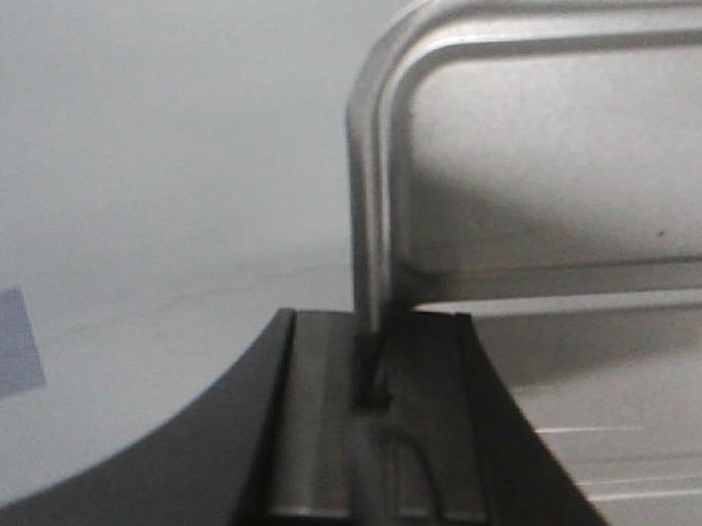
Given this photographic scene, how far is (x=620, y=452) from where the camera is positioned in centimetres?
15.3

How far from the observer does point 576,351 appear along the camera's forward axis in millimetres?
145

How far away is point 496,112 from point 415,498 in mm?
65

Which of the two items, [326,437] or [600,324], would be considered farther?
[600,324]

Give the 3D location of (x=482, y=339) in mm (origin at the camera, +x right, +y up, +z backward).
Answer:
(27, -16, -152)

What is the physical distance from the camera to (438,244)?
0.129 metres

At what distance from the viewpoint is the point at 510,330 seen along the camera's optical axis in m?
0.167

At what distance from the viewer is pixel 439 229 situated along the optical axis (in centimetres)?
13.0

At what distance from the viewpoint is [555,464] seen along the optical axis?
0.082 metres

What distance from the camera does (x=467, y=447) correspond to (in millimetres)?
84

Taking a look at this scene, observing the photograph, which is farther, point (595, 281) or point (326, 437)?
point (595, 281)

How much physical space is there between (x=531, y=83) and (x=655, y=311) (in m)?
0.055

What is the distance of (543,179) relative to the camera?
0.122m

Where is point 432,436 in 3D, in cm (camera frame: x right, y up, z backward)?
(0.9, -2.0, -8.7)

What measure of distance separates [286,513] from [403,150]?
59 mm

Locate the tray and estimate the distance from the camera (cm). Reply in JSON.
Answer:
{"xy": [613, 149], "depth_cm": 12.2}

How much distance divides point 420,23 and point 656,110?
4.3 centimetres

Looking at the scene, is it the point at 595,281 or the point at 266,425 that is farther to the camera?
the point at 595,281
